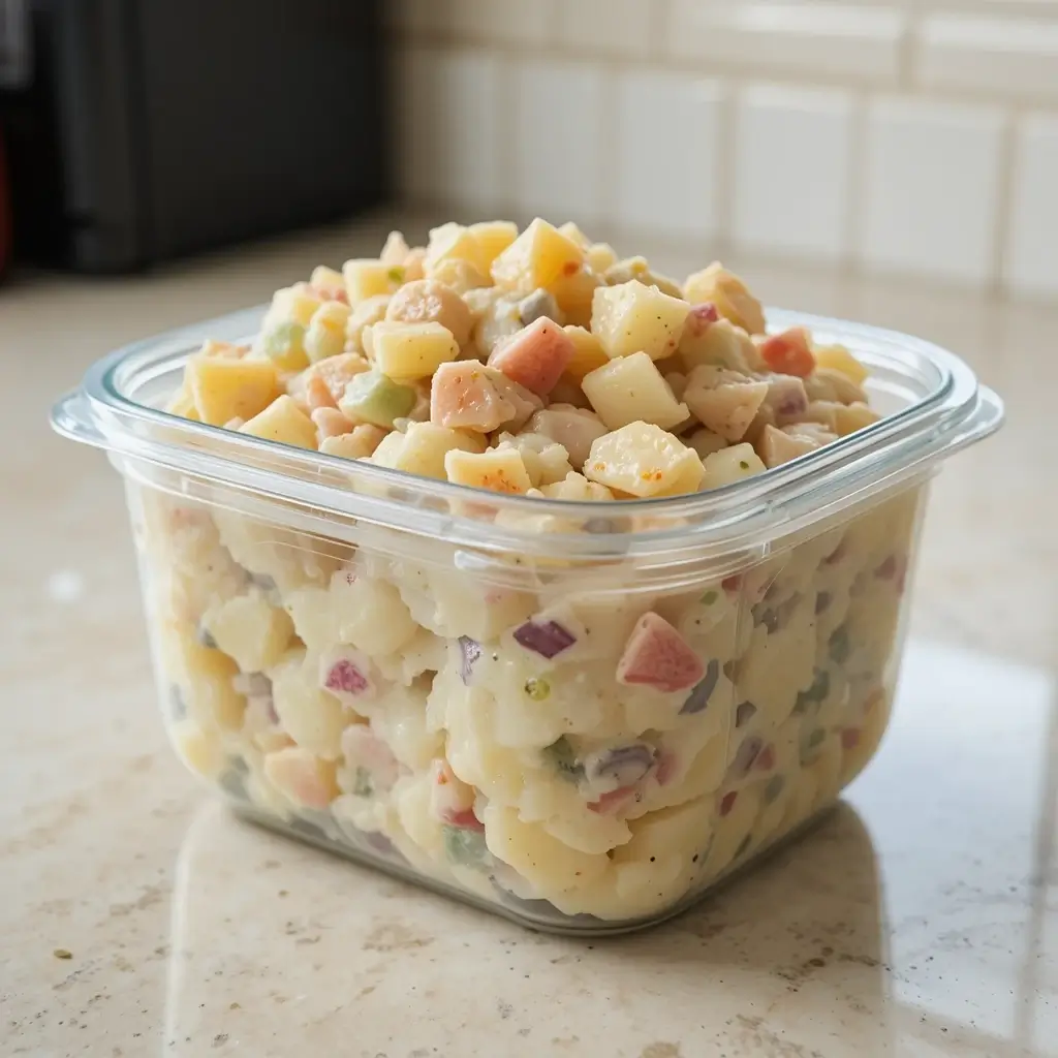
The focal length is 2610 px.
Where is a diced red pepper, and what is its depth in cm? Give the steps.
Position in the image: (658, 657)
Edge pixels: (628, 640), (698, 680)
Apparent span = √((698 − 628)² + (680 − 640)²) = 81 px
Physical span ≈ 1.3 cm
Distance = focal length × physical span / apparent span = 2610 × 1.3 / 81 = 41.9 cm
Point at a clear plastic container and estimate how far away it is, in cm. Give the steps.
Position in the image: (523, 641)
Edge pixels: (148, 621), (897, 653)
Apparent span = √((897 − 148)² + (653 − 621)²) = 750 px
Physical span ≈ 13.0 cm
Distance = focal length × physical span / apparent span = 2610 × 13.0 / 750 = 45.2 cm
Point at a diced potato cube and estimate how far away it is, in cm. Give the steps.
Position in the image: (425, 448)
Edge pixels: (371, 457), (484, 439)
Apparent span = √((484 − 371)² + (457 − 439)²) = 114 px
Physical span ≈ 1.9 cm
Distance = focal length × physical span / apparent span = 2610 × 1.9 / 114 = 43.5 cm
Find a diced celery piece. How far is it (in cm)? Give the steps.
Position in the image: (377, 399)
Edge pixels: (343, 397), (414, 402)
Apparent span = √((414 − 343)² + (402 − 397)²) = 71 px
Physical span ≈ 1.3 cm
Distance = focal length × physical span / apparent span = 2610 × 1.3 / 71 = 47.8 cm
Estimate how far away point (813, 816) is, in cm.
49.8
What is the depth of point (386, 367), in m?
0.455
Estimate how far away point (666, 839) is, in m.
0.446
